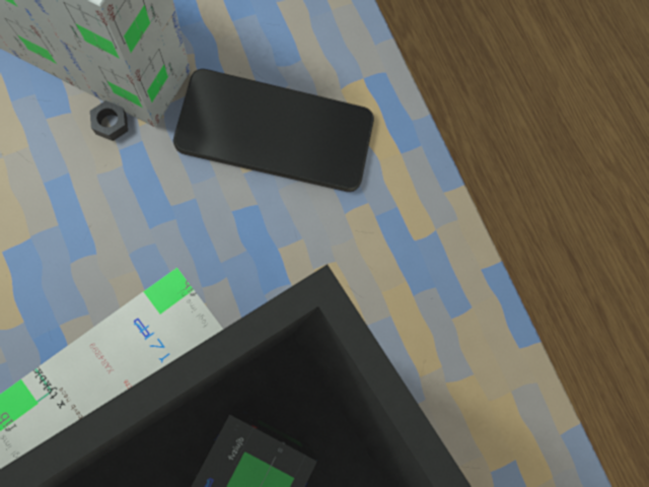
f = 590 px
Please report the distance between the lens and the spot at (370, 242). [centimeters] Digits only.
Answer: 48
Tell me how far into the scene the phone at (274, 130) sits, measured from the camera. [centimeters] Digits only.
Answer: 48
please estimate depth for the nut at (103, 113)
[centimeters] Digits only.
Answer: 47
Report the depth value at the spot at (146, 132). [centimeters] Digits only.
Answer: 48
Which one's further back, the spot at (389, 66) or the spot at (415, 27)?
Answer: spot at (415, 27)
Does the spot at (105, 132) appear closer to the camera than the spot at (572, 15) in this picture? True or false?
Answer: true
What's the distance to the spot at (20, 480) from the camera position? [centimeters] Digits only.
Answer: 22
